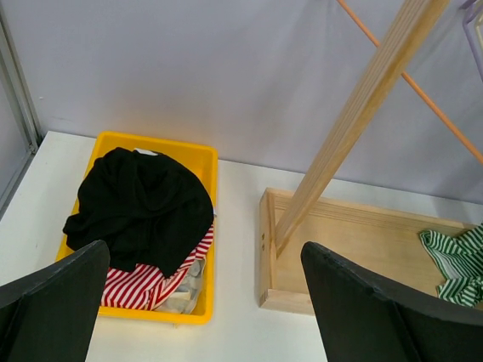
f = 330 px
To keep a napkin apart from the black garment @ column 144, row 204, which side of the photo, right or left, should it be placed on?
right

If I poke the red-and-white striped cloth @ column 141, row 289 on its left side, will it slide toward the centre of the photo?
yes

